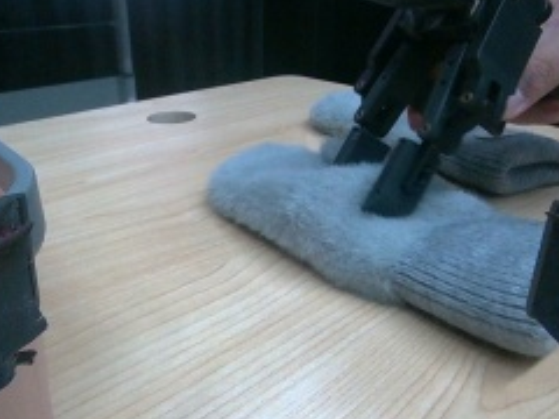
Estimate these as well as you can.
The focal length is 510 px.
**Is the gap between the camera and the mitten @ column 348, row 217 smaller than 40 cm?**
yes

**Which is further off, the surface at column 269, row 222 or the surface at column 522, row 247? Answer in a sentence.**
I think the surface at column 269, row 222.

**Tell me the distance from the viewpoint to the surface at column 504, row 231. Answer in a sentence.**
Its depth is about 22.0 cm.

